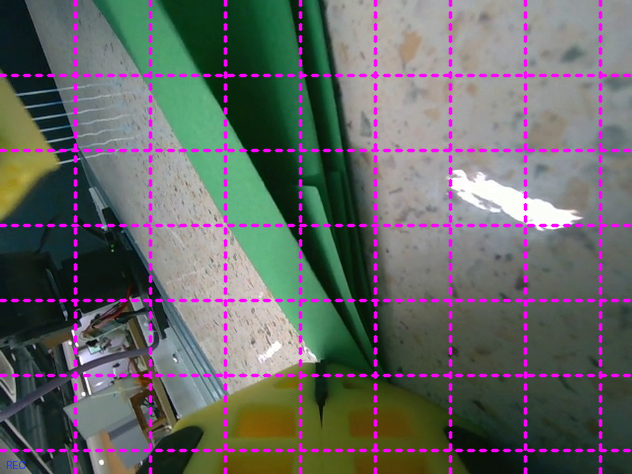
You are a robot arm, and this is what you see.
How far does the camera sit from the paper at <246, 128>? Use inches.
3.2
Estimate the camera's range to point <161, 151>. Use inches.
6.7
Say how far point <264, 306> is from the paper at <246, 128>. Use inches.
2.6
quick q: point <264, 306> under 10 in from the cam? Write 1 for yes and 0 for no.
1
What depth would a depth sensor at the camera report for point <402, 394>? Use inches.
2.9
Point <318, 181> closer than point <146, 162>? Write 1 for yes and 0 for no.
1
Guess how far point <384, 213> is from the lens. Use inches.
2.5
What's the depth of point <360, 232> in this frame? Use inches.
2.8
